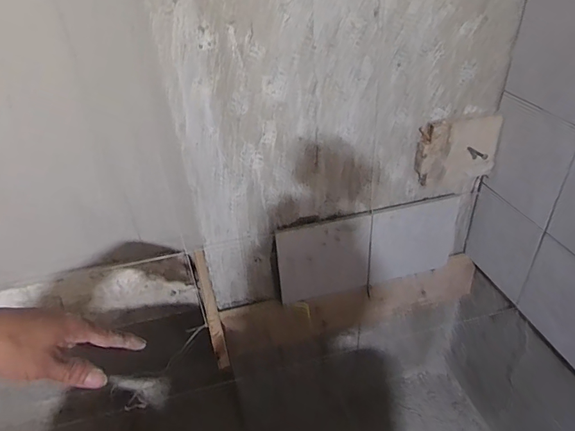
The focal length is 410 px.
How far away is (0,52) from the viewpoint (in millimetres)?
587

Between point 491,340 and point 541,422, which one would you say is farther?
point 491,340

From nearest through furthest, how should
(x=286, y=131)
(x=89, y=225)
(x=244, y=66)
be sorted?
(x=244, y=66) → (x=286, y=131) → (x=89, y=225)

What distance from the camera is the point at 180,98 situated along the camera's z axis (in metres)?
0.485

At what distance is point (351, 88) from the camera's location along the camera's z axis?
1.727 ft

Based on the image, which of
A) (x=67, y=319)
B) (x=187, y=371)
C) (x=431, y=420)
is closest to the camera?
(x=67, y=319)

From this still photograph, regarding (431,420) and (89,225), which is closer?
(89,225)

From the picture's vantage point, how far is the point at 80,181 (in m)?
0.718

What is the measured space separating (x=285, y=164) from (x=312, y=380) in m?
0.516

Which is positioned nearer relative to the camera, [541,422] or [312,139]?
[312,139]

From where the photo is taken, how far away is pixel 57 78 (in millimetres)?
621

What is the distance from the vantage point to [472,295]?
0.781m

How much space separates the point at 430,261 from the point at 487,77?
306 mm

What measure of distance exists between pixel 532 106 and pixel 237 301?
20.50 inches

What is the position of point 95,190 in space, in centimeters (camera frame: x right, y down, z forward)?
(-33.9, -4.4, 73.0)

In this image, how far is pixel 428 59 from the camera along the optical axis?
20.92 inches

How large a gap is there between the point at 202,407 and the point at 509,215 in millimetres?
760

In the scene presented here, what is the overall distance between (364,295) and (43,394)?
0.793 m

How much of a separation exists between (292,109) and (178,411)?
2.544 feet

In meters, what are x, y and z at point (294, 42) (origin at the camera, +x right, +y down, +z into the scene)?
(0.009, -0.201, 0.478)

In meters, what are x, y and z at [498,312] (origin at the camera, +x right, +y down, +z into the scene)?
(0.365, 0.167, 0.710)

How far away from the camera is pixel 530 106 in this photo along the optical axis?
1.800 feet

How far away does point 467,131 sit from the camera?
1.924 ft
